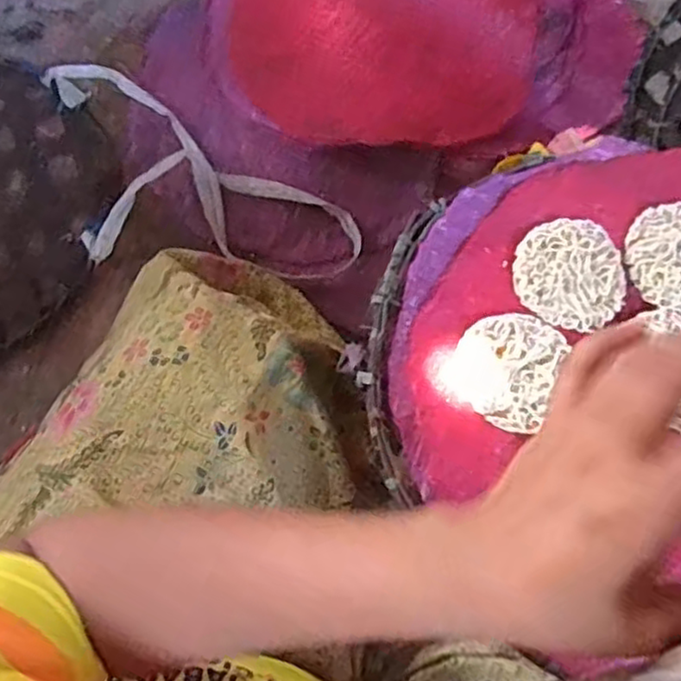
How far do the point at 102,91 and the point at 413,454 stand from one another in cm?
52.2

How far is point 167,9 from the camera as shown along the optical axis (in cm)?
74.9

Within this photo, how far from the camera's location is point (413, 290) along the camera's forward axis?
18.39 inches

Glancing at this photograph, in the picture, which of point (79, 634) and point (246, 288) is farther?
point (246, 288)

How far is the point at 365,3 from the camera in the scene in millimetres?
759

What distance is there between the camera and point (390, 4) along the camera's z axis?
757 mm

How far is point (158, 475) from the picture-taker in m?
0.46

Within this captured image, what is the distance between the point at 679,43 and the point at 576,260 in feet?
0.96

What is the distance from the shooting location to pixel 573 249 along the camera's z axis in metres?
0.48

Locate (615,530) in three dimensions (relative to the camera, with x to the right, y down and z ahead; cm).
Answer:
(8.9, 6.0, 24.4)

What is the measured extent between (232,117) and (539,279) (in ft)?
1.29

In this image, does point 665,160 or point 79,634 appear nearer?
point 79,634

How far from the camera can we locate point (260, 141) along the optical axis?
2.328ft

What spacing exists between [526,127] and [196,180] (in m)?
0.36

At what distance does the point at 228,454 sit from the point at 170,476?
40 mm

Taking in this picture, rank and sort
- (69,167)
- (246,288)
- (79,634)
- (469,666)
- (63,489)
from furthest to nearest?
(69,167) > (246,288) > (469,666) > (63,489) > (79,634)

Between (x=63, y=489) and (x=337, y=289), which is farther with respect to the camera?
(x=337, y=289)

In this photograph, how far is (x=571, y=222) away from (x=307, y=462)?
9.80 inches

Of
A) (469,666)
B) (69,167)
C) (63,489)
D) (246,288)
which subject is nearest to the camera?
(63,489)

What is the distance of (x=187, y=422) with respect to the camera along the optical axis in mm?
475

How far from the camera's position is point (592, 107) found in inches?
30.83

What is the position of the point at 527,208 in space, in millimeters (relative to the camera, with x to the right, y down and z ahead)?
(131, -95, 494)

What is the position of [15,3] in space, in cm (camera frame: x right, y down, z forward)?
(-37.7, -39.0, 73.1)
